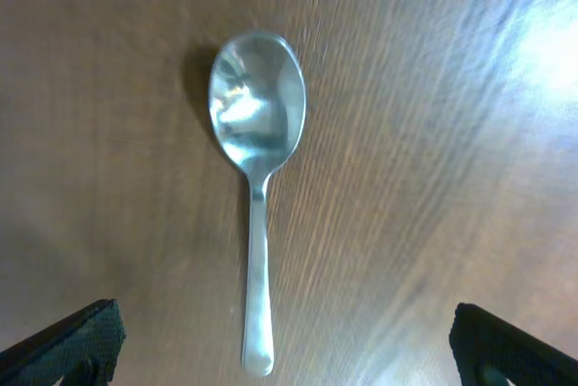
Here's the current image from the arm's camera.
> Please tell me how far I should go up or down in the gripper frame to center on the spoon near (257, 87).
2.0in up
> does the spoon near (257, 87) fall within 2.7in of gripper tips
No
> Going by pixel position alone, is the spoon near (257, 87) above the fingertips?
Yes
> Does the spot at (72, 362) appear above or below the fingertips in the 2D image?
Below
